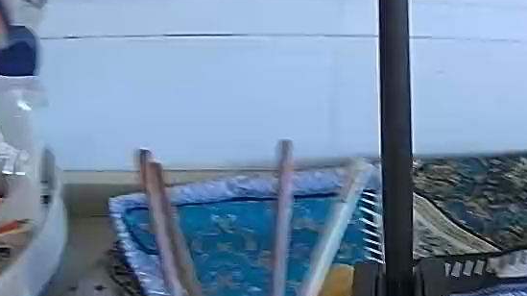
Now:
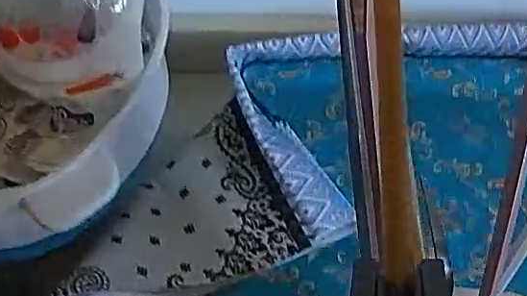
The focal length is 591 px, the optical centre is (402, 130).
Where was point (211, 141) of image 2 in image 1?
[103, 271]
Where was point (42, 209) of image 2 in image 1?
out of view
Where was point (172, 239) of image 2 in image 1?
out of view
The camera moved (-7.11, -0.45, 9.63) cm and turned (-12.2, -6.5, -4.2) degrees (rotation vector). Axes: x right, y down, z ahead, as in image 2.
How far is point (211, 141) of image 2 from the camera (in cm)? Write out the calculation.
Match in image 1: (103, 271)
Lens distortion: too large to triangulate
Depth by eye ≈ 35.3 cm
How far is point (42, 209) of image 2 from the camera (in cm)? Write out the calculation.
Match in image 1: out of view, so can't triangulate
Depth by eye ≈ 21.8 cm
